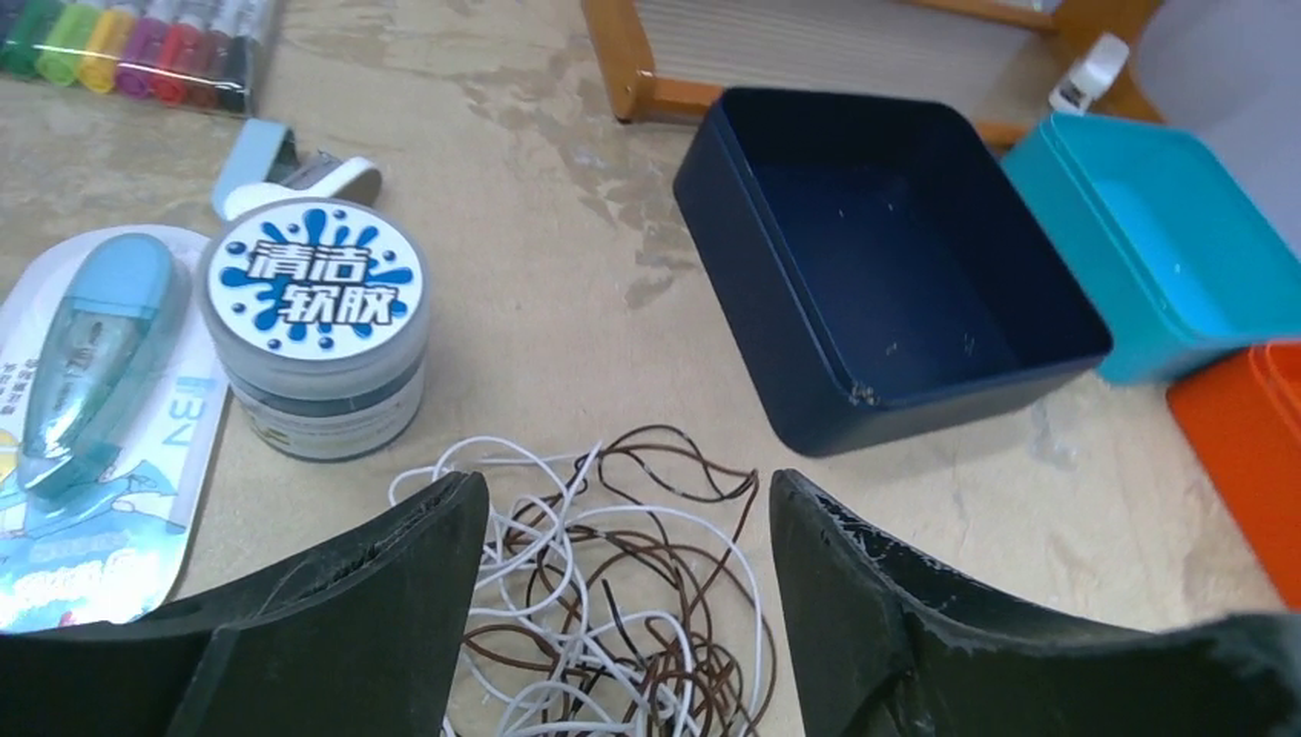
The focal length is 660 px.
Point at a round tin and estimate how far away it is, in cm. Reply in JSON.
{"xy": [313, 283], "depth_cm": 19.6}
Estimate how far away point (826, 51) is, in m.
0.50
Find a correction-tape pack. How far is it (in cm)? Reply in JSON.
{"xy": [111, 372], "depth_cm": 21.3}
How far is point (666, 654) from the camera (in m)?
0.24
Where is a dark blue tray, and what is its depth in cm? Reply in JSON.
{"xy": [915, 321], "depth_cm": 38.2}
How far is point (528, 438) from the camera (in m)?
0.27
